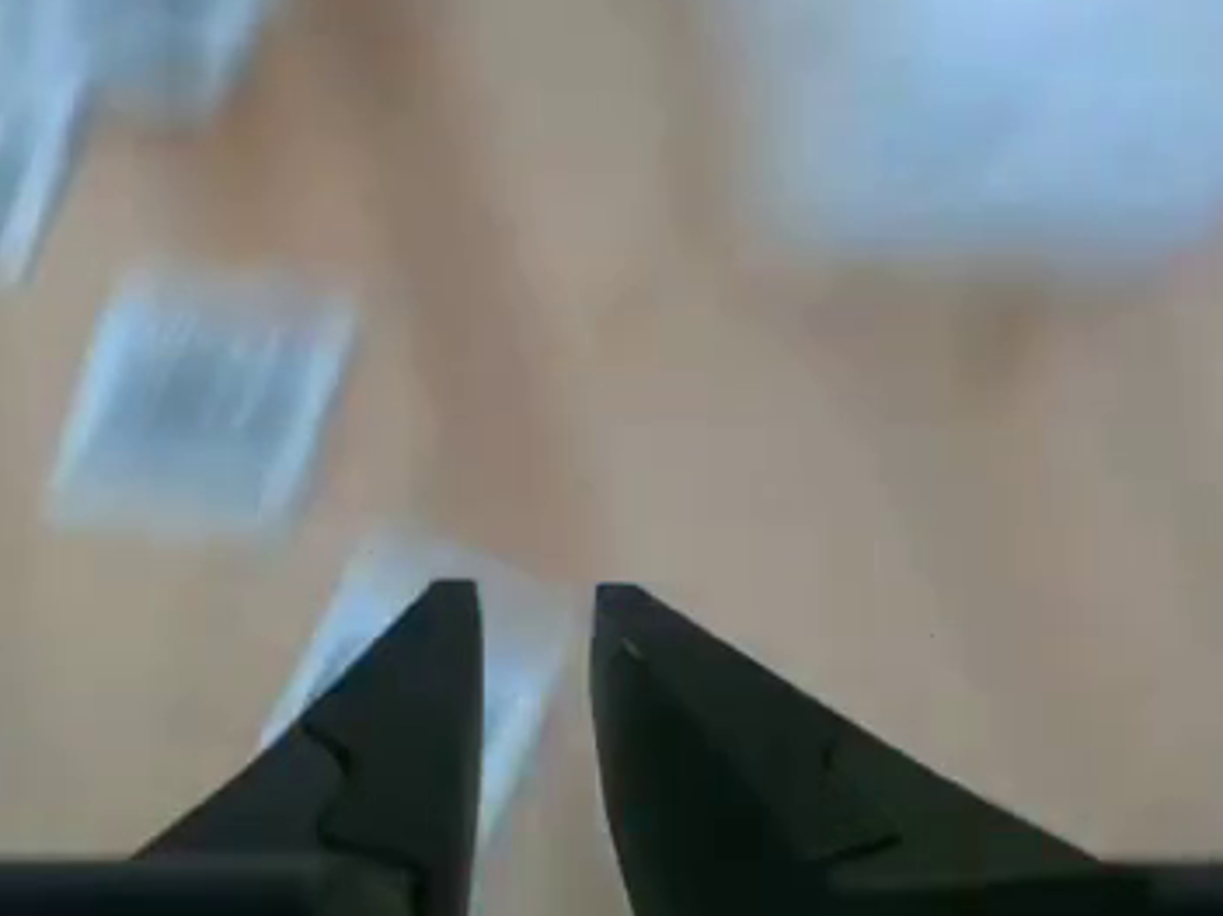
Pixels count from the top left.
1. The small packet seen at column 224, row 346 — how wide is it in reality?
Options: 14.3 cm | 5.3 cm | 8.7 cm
5.3 cm
